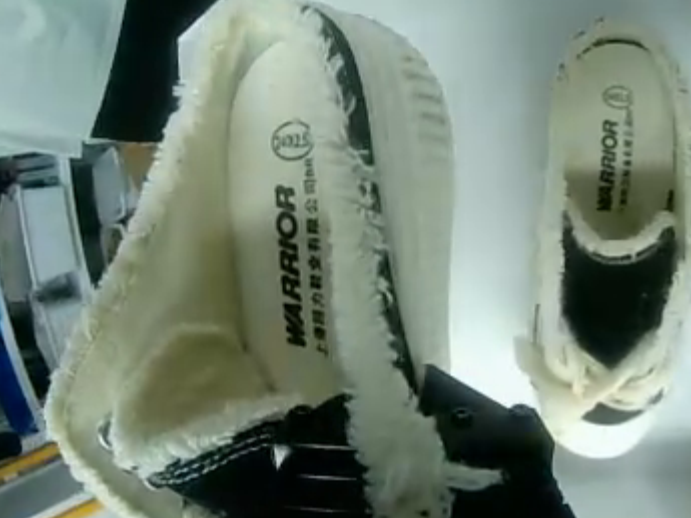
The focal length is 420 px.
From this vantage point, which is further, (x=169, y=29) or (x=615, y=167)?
(x=169, y=29)

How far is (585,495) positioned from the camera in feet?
0.808

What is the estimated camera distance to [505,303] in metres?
0.280

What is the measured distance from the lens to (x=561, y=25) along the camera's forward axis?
20.6 centimetres

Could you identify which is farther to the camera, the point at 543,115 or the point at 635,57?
the point at 543,115

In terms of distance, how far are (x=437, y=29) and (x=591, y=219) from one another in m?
0.168

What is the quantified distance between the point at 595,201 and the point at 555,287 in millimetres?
63

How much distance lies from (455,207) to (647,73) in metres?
0.158

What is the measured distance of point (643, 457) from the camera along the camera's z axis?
0.232 m

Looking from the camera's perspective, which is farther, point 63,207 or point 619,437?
point 63,207

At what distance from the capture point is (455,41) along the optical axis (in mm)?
254

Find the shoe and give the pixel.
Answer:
[291, 229]

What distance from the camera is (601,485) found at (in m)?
0.247

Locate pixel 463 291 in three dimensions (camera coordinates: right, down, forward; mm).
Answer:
(85, 24, 298)

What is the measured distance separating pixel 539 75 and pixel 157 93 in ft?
1.850

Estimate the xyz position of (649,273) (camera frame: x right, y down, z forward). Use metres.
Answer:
(0.129, 0.009, 0.148)

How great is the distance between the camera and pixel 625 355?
6.53 inches

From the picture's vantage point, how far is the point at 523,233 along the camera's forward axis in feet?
0.850
